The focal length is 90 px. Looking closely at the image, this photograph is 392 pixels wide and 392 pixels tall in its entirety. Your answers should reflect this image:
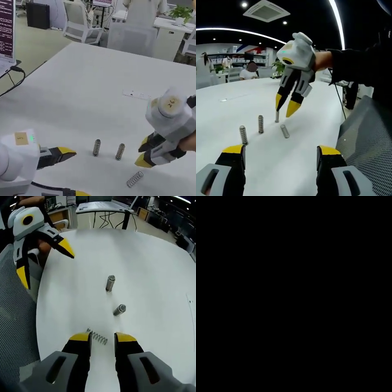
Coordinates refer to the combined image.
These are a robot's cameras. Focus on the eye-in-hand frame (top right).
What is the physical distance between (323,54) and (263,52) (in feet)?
22.558

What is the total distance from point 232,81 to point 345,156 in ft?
10.782

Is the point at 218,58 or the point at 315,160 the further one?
the point at 218,58

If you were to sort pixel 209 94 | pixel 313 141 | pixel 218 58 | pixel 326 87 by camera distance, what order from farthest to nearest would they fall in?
1. pixel 218 58
2. pixel 326 87
3. pixel 209 94
4. pixel 313 141

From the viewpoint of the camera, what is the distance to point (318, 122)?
0.361 m

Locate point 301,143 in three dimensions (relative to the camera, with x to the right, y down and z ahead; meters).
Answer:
(0.024, 0.127, 0.239)

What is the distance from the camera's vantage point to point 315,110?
1.537ft

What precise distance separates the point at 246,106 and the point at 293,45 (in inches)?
14.36

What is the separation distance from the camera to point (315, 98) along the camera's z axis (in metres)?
0.667

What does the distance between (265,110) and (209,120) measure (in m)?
0.257

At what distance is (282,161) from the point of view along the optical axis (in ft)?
0.568

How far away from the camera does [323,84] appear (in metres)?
1.505

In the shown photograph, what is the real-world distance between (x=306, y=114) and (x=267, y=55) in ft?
22.180

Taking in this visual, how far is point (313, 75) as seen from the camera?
0.717ft

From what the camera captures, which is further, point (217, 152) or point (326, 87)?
point (326, 87)

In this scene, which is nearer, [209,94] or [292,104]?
[292,104]

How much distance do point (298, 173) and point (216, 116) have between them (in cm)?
36.8

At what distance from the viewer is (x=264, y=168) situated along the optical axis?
0.145 m

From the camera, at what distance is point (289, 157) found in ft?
0.614

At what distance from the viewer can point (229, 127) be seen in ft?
0.784

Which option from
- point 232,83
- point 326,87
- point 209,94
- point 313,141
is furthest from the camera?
point 326,87

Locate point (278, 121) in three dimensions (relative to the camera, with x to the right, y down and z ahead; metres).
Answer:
(-0.056, 0.087, 0.325)

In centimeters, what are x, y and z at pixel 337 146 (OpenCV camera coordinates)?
(14.8, 15.2, 25.1)
